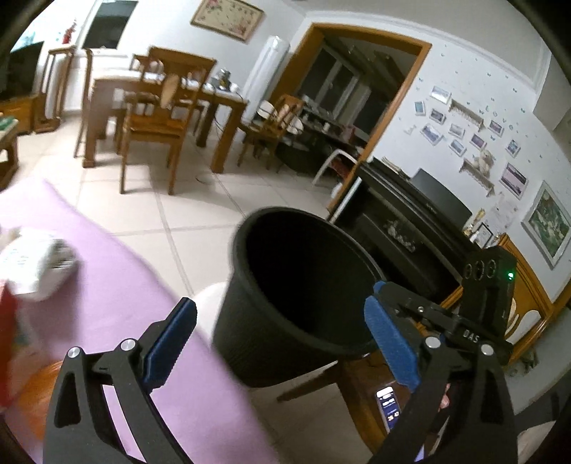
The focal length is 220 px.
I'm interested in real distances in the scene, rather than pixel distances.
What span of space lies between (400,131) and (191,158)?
217.6cm

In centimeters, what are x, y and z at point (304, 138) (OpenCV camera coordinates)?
(32.8, -140.0, 285.0)

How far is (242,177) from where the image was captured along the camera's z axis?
87.86 inches

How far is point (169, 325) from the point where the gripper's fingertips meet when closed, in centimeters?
6.9

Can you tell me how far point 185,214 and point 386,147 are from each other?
1964mm

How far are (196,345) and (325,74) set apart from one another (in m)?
4.870

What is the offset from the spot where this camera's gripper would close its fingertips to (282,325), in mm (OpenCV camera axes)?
(2, 48, 70)

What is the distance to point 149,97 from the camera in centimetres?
180.1

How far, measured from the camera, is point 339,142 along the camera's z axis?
11.490 feet

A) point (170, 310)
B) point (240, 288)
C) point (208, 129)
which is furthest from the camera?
point (208, 129)

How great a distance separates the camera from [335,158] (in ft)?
9.753

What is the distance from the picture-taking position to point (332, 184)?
3.435 metres

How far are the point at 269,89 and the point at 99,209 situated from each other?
124.26 inches

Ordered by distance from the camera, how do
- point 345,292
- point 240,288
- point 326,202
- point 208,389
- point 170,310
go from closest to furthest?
1. point 208,389
2. point 170,310
3. point 240,288
4. point 345,292
5. point 326,202

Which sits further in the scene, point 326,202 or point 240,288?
point 326,202

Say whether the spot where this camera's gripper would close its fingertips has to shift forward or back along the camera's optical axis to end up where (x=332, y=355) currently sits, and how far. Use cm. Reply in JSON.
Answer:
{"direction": "forward", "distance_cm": 7.3}

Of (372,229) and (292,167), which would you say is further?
(292,167)

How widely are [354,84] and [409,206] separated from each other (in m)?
4.262

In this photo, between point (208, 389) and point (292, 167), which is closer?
point (208, 389)

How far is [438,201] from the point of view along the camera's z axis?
4.392 ft

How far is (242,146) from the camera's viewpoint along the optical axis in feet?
9.868

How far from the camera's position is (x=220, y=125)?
2829mm

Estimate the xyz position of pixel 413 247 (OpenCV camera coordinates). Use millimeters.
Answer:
(931, 57, 1356)

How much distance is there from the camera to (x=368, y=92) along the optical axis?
3997 mm

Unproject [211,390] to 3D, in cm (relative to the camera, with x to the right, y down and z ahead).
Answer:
(-5.1, 11.0, 12.8)

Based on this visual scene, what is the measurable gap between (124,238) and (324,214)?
6.611ft

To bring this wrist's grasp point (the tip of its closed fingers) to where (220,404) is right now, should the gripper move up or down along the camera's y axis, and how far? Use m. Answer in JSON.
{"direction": "down", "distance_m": 0.084}
